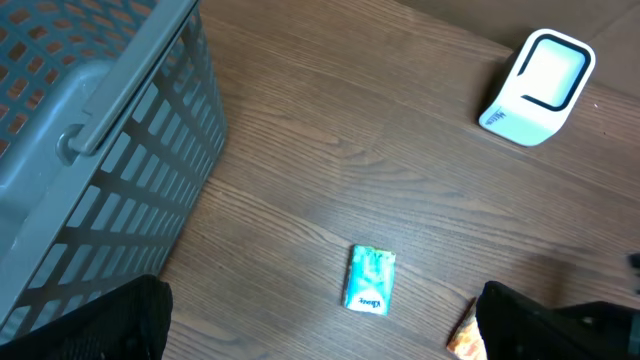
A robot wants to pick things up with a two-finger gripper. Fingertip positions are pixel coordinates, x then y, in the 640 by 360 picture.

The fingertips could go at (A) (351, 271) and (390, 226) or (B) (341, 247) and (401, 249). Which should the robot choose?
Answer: B

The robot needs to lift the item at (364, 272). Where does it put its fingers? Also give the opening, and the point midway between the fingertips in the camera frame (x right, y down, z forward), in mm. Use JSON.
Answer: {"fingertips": [[339, 273], [397, 284]], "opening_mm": 73, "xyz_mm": [59, 122, 405]}

